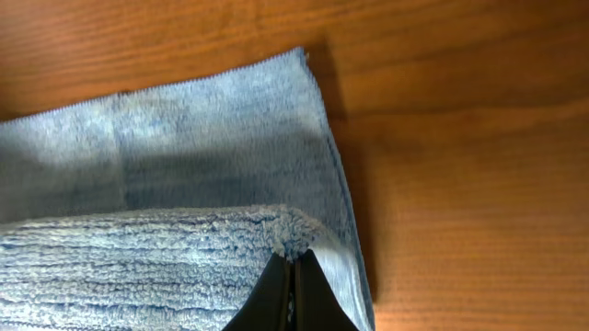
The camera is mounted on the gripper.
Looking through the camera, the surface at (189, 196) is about 194mm away.
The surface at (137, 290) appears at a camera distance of 169mm.
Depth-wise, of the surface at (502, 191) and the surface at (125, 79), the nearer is the surface at (502, 191).
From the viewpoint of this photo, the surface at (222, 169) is 188mm away.
